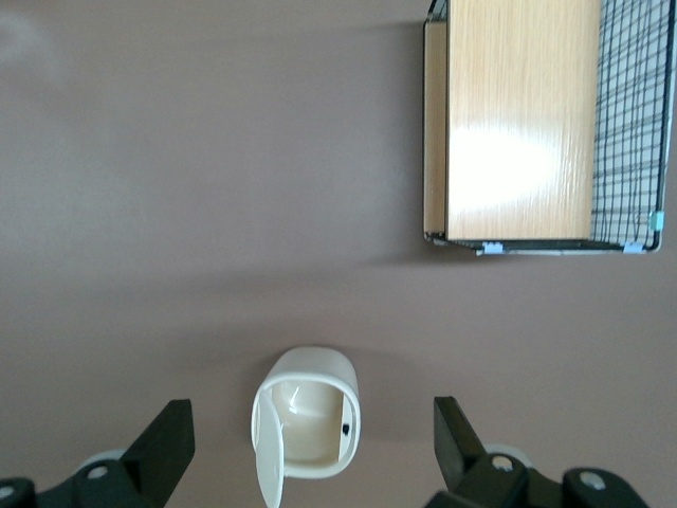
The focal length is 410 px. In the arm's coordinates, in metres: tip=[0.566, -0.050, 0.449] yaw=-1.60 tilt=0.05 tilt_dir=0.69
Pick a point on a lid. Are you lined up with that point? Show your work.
Lid: pixel (269, 447)
Where the gripper would land: (349, 263)
Gap right in the picture ≈ -0.094 m
Gap up in the picture ≈ -0.199 m
Picture right, in the arm's axes = (cos(yaw), sin(yaw)) = (cos(-1.60), sin(-1.60)) = (-0.029, -1.000)
Picture up, in the arm's axes = (-sin(yaw), cos(yaw)) = (1.000, -0.029)
Move = gap right · picture right + gap up · picture up = -0.094 · (-0.029, -1.000) + (-0.199) · (1.000, -0.029) = (-0.196, 0.100) m
Goal = tip + move = (0.566, -0.050) + (-0.196, 0.100) = (0.370, 0.050) m
Length of the move = √((-0.196)² + 0.100²) = 0.220 m
Lined up (within 0.02 m)? 0.220 ≥ 0.02, so no
